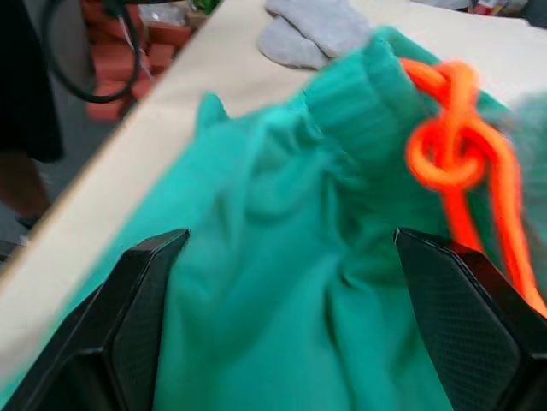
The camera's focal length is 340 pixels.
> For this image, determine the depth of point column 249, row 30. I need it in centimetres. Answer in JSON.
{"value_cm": 33.9}
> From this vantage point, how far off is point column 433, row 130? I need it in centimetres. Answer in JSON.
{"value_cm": 9.2}
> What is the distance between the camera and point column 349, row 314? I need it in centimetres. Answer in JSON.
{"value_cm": 11.1}
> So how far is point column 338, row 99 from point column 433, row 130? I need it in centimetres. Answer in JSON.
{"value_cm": 3.3}
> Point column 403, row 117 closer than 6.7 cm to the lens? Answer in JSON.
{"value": false}
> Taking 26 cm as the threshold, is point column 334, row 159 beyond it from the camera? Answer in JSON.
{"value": false}
